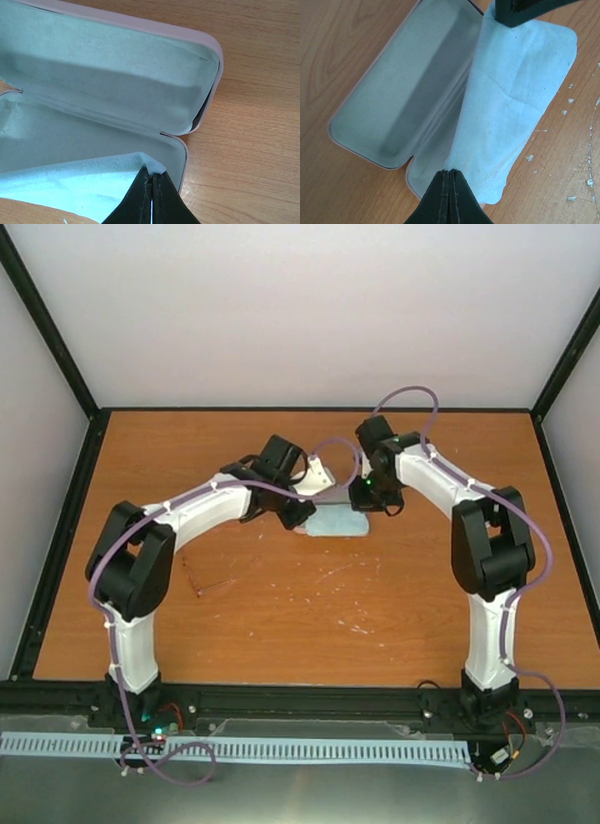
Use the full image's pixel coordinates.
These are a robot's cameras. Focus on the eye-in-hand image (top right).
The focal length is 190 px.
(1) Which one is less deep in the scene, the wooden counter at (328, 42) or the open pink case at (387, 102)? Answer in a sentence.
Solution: Of the open pink case at (387, 102) and the wooden counter at (328, 42), the one nearer the lens is the open pink case.
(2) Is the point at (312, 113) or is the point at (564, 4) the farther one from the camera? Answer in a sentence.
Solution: Of the point at (312, 113) and the point at (564, 4), the one with the larger depth is the point at (312, 113).
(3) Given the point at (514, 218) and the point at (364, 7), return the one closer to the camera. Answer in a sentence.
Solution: Between the point at (364, 7) and the point at (514, 218), the nearer to the camera turns out to be the point at (514, 218).
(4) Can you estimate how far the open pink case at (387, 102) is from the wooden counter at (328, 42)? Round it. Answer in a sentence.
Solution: The segment joining the wooden counter at (328, 42) and the open pink case at (387, 102) has a length of 11 centimetres.
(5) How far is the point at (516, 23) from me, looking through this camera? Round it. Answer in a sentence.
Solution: In camera coordinates, the point at (516, 23) has a depth of 13 centimetres.
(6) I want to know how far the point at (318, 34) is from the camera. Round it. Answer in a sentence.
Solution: The image puts the point at (318, 34) at a depth of 21 centimetres.
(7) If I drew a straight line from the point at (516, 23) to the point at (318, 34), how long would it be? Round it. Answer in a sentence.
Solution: A straight line from the point at (516, 23) to the point at (318, 34) would be 21 centimetres long.
